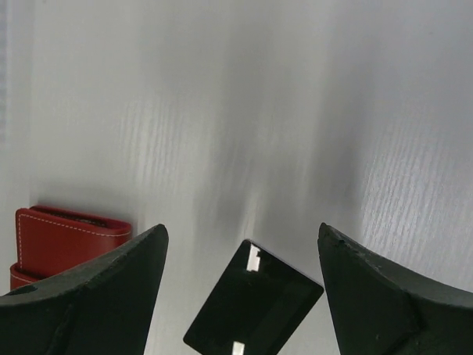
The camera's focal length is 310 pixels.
- In this frame rotated by 180 degrees, is the closed red folding wallet to the left or right of the thin black rectangular card at pixel 252,309?
= right
- Which way, left or right in the camera view, would the closed red folding wallet need to slide to close the horizontal gap with the thin black rectangular card at pixel 252,309?
= right
- If the robot collected items in top-down order as shown in the photo, which of the closed red folding wallet or the thin black rectangular card at pixel 252,309 would be collected later?
= the thin black rectangular card
